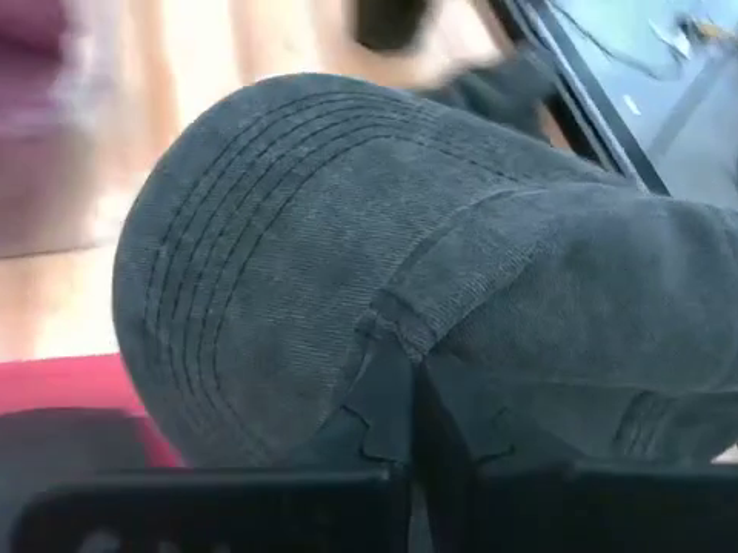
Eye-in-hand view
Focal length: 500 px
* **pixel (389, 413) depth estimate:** 72 millimetres
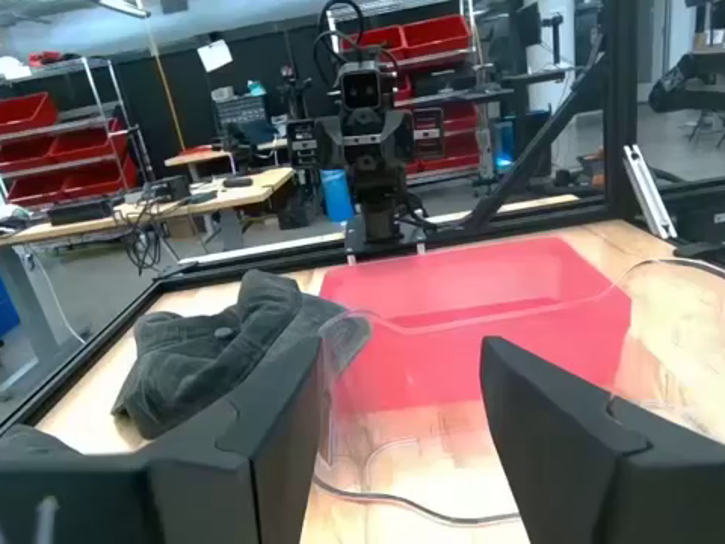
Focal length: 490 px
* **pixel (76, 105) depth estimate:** 4553 millimetres
